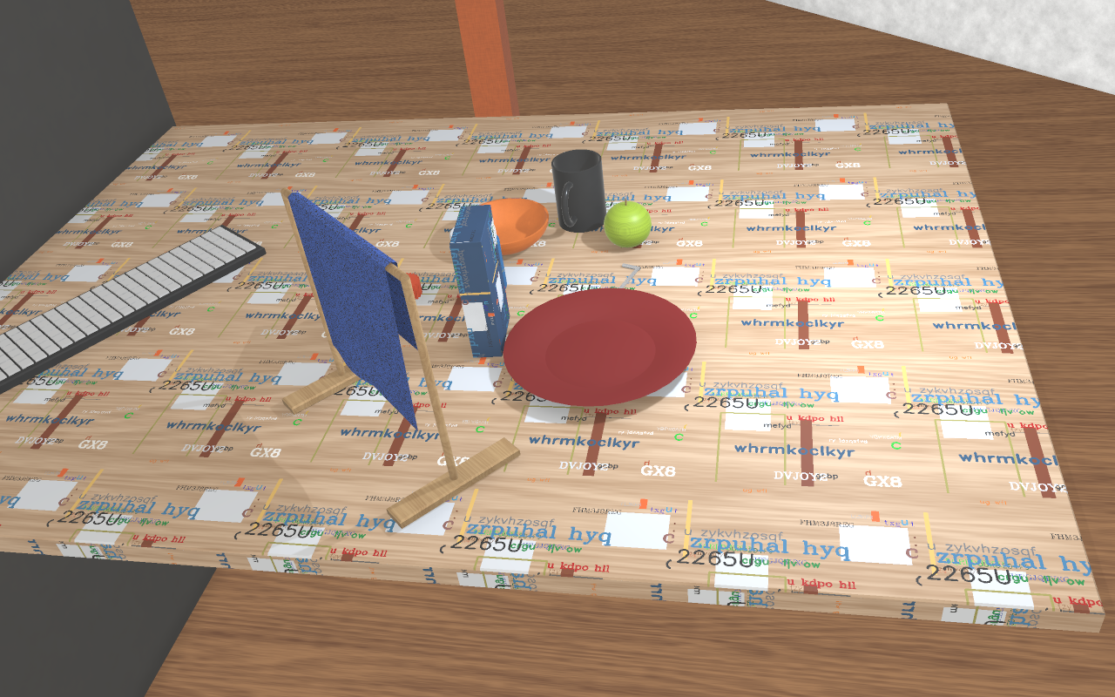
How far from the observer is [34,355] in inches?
53.85

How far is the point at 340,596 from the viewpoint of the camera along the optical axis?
6.940 ft

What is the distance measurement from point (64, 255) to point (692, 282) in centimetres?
104.4

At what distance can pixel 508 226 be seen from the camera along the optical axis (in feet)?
5.011

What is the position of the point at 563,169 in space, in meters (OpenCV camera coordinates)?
(0.009, -0.275, 1.505)

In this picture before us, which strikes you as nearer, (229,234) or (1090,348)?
(229,234)

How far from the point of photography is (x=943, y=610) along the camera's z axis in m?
0.909

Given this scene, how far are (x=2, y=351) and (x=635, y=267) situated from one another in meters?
0.908

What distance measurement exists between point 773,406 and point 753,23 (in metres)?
3.789

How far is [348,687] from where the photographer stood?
193.0 cm

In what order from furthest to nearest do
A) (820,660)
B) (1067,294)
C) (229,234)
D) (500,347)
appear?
(1067,294) > (820,660) > (229,234) > (500,347)

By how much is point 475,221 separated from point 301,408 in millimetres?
319

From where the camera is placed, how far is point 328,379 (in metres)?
1.257

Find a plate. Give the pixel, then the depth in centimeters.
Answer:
(599, 347), 125.9 centimeters

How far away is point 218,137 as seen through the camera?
195.1 cm

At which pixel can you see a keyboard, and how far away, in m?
(120,303), 1.453 m

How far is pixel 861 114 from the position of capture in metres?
1.710

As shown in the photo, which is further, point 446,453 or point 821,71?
point 821,71

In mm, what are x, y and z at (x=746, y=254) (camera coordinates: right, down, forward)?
(271, -134, 1399)
